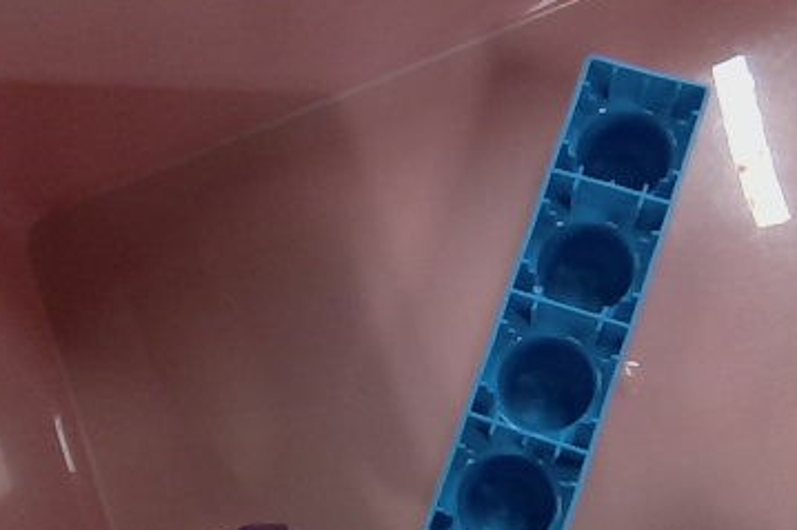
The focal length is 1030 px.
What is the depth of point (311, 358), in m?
0.295
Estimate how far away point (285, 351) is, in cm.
29.7
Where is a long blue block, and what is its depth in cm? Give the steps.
Pixel: (542, 342)
Endpoints: (507, 293), (629, 335)
Span in pixels = sqrt((629 - 507)^2 + (335 - 293)^2) = 129 px
Real span ≈ 3.1 cm
Depth = focal length * real span / span in pixels = 1030 * 3.1 / 129 = 24.8 cm
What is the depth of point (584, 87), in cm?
25.3
